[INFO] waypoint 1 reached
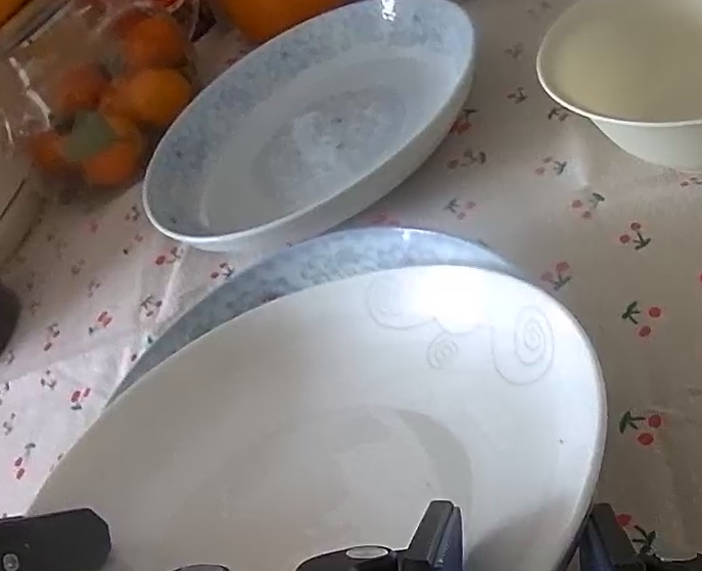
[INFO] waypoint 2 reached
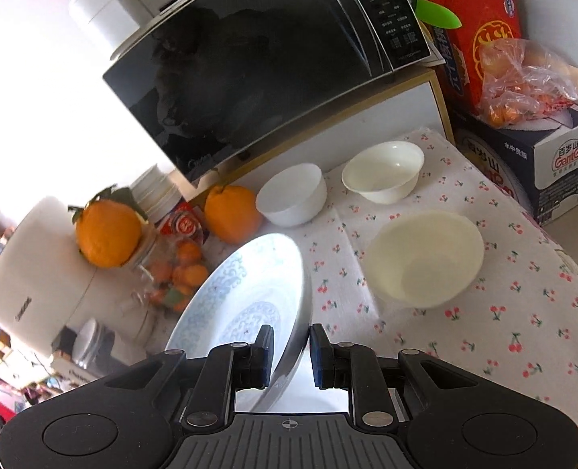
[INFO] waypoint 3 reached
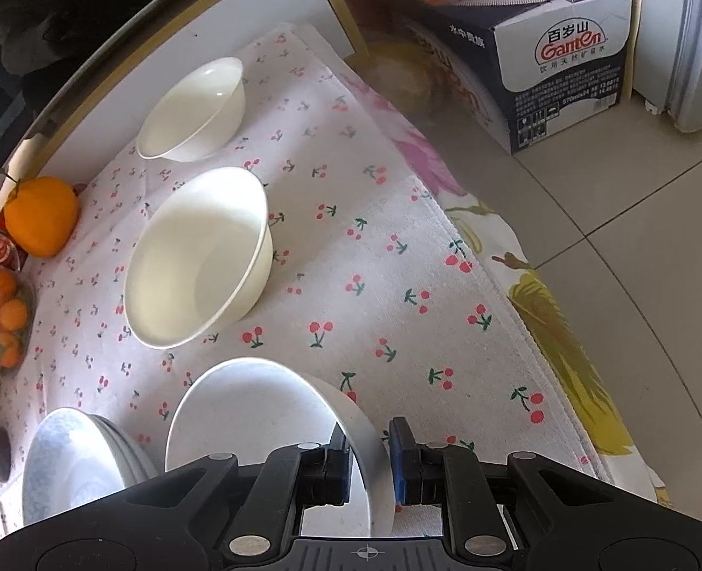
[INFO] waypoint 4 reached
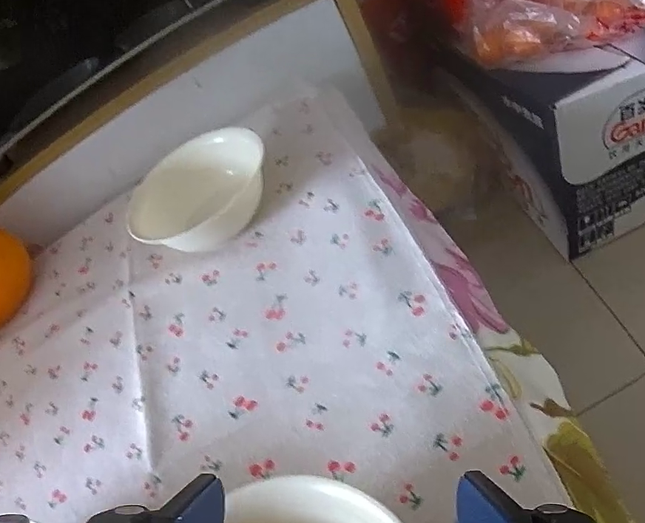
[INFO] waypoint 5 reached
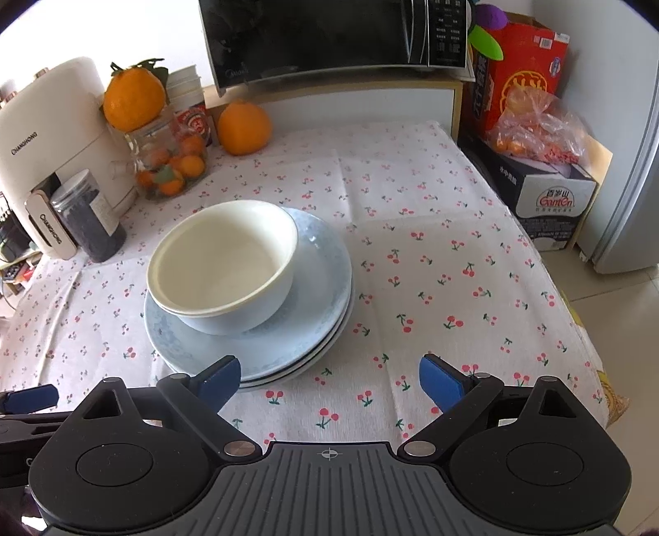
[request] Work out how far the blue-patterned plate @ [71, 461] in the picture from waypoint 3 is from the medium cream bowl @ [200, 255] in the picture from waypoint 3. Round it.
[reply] About 18 centimeters
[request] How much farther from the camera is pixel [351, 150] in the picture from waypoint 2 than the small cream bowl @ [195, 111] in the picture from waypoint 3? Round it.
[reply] 17 centimeters
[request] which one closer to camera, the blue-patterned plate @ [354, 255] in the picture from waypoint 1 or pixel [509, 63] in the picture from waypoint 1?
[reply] The blue-patterned plate @ [354, 255] in the picture from waypoint 1
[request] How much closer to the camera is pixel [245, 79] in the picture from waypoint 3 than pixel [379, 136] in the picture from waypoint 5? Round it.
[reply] 13 centimeters
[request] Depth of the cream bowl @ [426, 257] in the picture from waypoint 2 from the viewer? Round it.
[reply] About 28 centimeters
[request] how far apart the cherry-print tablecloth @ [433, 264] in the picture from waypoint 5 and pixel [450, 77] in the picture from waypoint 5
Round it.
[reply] About 47 centimeters
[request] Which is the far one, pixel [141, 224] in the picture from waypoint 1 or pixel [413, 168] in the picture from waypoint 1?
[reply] Pixel [141, 224] in the picture from waypoint 1
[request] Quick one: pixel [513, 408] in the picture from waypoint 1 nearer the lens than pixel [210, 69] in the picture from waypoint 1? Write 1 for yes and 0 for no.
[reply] 1
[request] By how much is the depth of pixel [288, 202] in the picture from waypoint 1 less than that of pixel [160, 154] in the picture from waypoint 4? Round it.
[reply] 17 centimeters
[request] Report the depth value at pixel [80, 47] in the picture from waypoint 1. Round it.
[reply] About 41 centimeters
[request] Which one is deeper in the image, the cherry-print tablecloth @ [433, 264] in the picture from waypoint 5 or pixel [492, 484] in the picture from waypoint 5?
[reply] The cherry-print tablecloth @ [433, 264] in the picture from waypoint 5
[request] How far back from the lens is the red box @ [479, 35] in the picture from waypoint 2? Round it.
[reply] About 41 centimeters
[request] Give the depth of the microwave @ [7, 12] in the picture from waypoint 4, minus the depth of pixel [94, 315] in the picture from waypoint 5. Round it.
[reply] 6 centimeters
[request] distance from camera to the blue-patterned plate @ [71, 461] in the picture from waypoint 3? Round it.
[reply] About 22 centimeters
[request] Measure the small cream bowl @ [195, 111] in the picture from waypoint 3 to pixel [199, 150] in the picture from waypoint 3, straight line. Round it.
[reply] About 7 centimeters
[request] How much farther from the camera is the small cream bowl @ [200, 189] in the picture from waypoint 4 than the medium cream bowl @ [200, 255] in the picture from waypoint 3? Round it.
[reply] 16 centimeters
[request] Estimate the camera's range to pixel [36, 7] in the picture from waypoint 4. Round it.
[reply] About 35 centimeters
